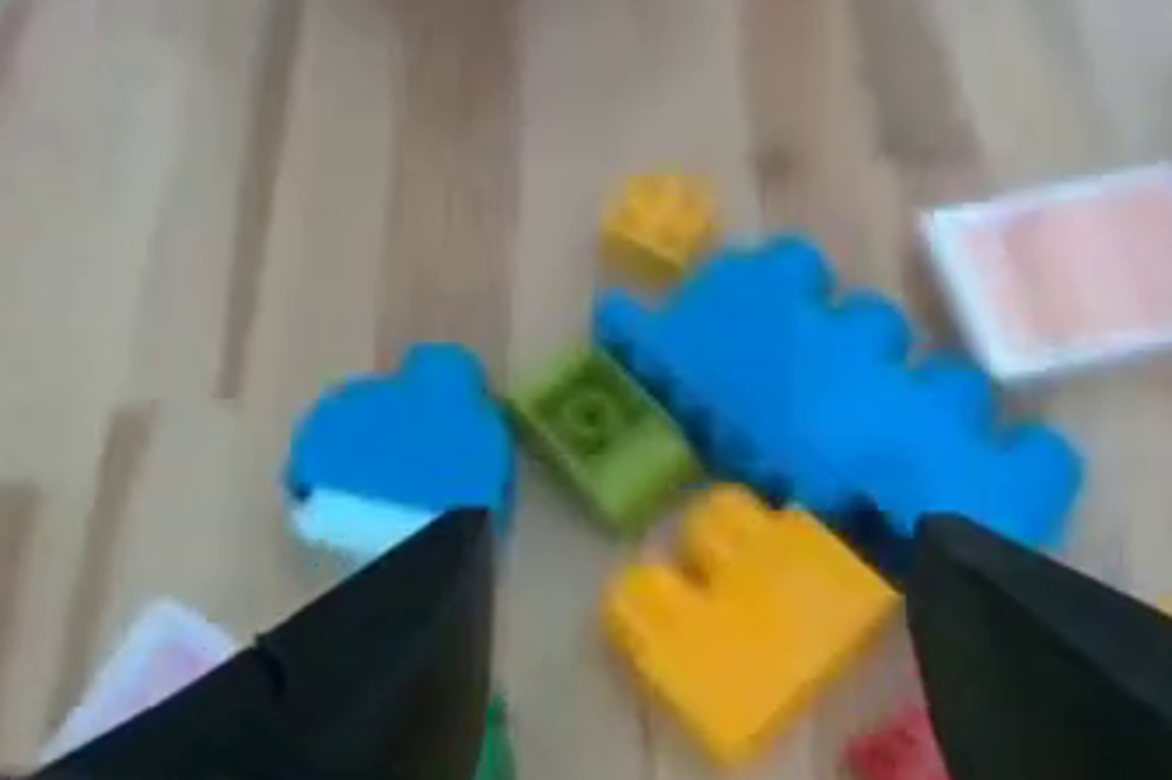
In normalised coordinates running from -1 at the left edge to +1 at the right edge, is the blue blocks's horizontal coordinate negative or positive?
positive

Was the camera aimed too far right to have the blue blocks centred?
no

